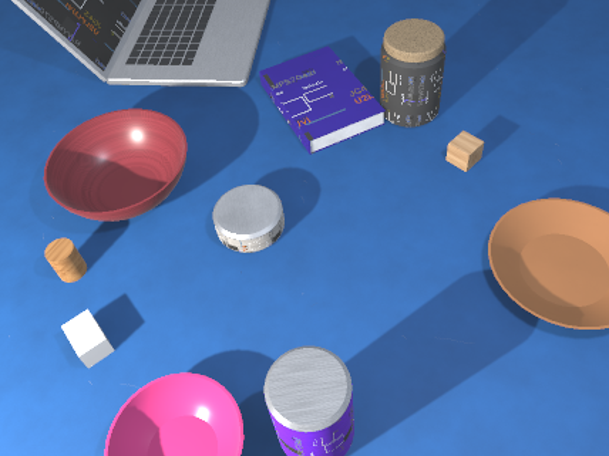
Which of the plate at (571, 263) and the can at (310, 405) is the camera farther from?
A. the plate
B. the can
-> A.
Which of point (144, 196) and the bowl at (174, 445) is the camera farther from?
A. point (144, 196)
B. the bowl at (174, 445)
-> A.
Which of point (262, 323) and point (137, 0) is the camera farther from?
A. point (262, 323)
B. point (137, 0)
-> B.
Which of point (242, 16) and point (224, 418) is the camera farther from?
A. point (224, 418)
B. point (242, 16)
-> B.
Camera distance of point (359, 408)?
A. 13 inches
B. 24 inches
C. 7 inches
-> B.
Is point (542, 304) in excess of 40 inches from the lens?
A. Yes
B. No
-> B.
